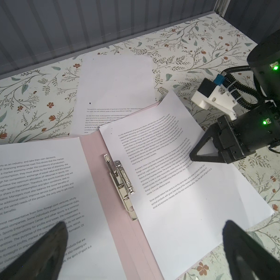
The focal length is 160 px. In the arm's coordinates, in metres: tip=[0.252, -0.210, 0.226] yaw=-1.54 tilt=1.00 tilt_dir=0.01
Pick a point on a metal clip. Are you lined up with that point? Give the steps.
Metal clip: at (121, 184)
Where the gripper would land if lowered straight down: (139, 237)
Offset right in the picture ≈ -0.034 m
Offset up in the picture ≈ 0.083 m
Picture right, in the arm's axes = (cos(yaw), sin(yaw)) = (cos(-1.54), sin(-1.54)) = (0.031, -1.000)
Picture up, in the arm's axes = (-sin(yaw), cos(yaw)) = (1.000, 0.031)
Move = offset right × picture right + offset up × picture up = -0.034 × (0.031, -1.000) + 0.083 × (1.000, 0.031) = (0.082, 0.037) m
Target = tip + move = (0.252, -0.210) + (0.082, 0.037) = (0.334, -0.173) m
Distance to move = √(0.082² + 0.037²) = 0.090 m
Lined up (within 0.02 m)? 0.090 ≥ 0.02, so no
